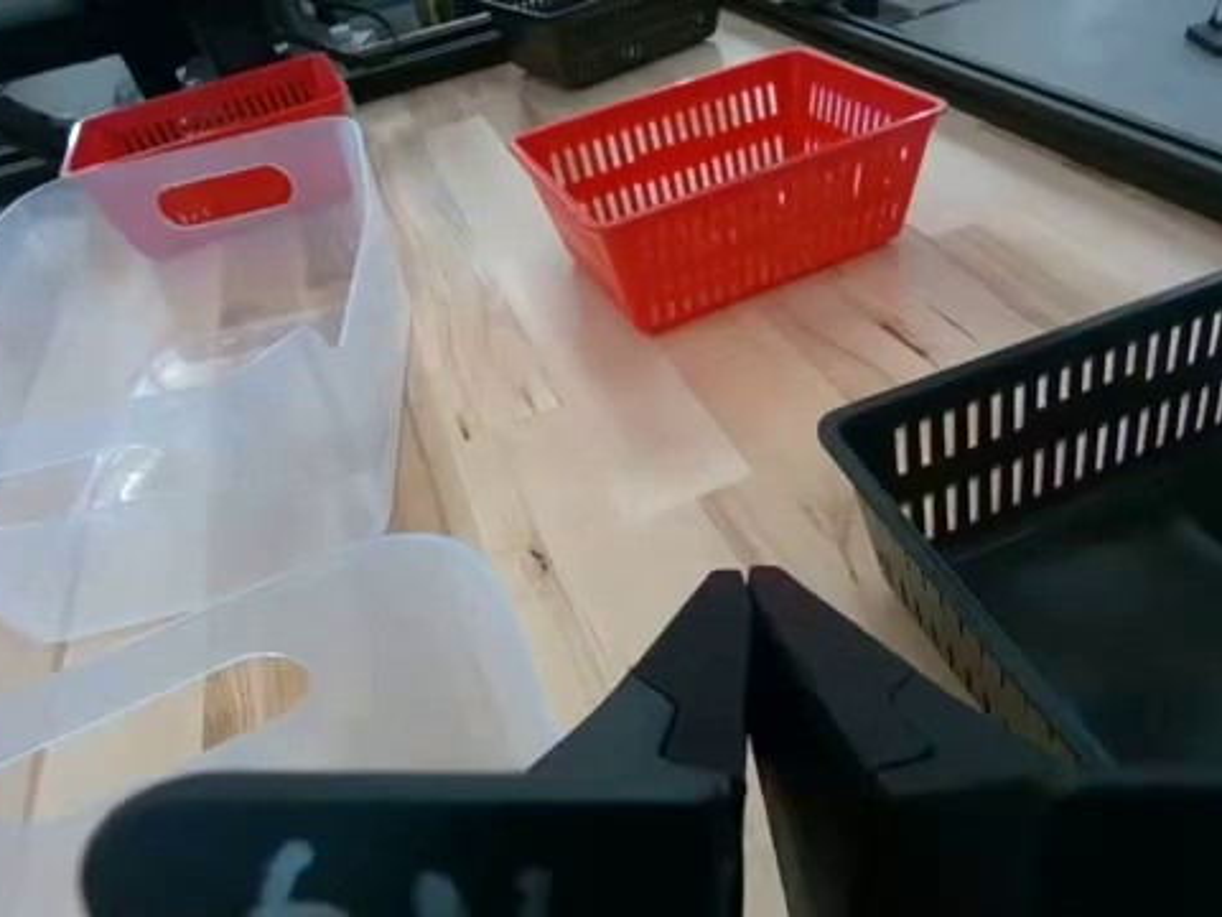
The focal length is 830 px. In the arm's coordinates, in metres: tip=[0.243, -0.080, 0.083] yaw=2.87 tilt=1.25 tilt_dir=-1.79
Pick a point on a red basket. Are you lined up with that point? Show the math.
Red basket: pixel (787, 199)
Going straight down, the gripper lands at: (782, 913)
Gap right in the image ≈ 0.032 m
Gap up in the image ≈ 0.238 m
Image right, in the arm's axes = (cos(yaw), sin(yaw)) = (cos(2.87), sin(2.87)) = (-0.963, 0.268)
Image up, in the arm's axes = (-sin(yaw), cos(yaw)) = (-0.268, -0.963)
Move = gap right × image right + gap up × image up = 0.032 × (-0.963, 0.268) + 0.238 × (-0.268, -0.963) = (-0.095, -0.221) m
Target = tip + move = (0.243, -0.080) + (-0.095, -0.221) = (0.148, -0.301) m
Distance to move = √((-0.095)² + (-0.221)²) = 0.241 m
Lined up (within 0.02 m)? 0.241 ≥ 0.02, so no
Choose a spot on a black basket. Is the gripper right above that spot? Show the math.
Black basket: pixel (1167, 487)
Going straight down, the gripper lands at: (782, 913)
Gap right in the image ≈ 0.122 m
Gap up in the image ≈ 0.106 m
Image right, in the arm's axes = (cos(yaw), sin(yaw)) = (cos(2.87), sin(2.87)) = (-0.963, 0.268)
Image up, in the arm's axes = (-sin(yaw), cos(yaw)) = (-0.268, -0.963)
Move = gap right × image right + gap up × image up = 0.122 × (-0.963, 0.268) + 0.106 × (-0.268, -0.963) = (-0.146, -0.069) m
Target = tip + move = (0.243, -0.080) + (-0.146, -0.069) = (0.097, -0.149) m
Distance to move = √((-0.146)² + (-0.069)²) = 0.161 m
Lined up (within 0.02 m)? 0.161 ≥ 0.02, so no
